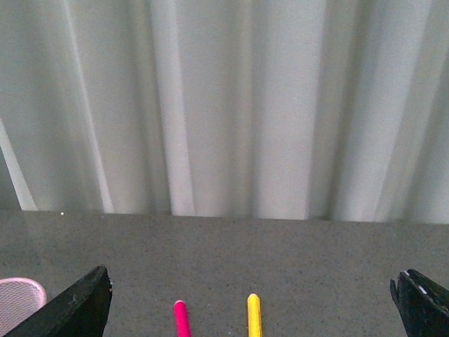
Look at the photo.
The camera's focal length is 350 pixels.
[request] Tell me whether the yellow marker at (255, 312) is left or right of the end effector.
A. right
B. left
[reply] A.
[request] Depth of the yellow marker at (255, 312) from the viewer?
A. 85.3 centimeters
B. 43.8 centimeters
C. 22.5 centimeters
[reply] B.
